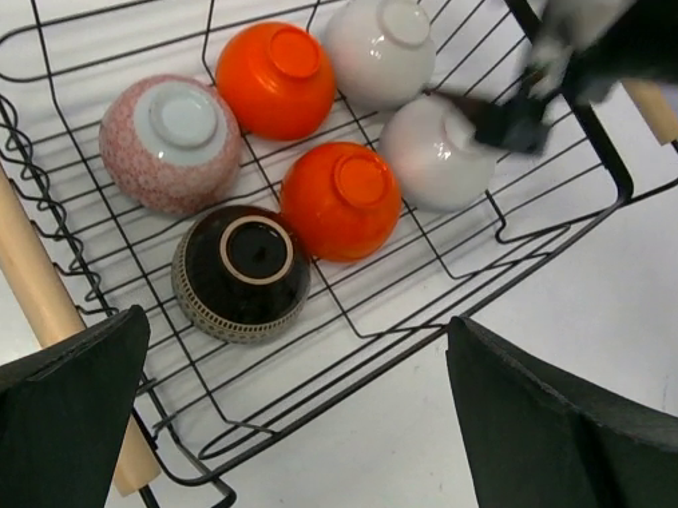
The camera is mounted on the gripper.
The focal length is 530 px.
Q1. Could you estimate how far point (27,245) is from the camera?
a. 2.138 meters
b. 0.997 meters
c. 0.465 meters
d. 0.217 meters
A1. d. 0.217 meters

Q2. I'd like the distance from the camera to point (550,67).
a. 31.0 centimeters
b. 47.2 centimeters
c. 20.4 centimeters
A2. c. 20.4 centimeters

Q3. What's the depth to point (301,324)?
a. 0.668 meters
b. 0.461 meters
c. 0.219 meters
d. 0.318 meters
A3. b. 0.461 meters

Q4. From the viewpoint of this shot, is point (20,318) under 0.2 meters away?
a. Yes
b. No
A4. b. No

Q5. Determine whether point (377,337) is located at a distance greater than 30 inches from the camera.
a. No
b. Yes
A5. a. No

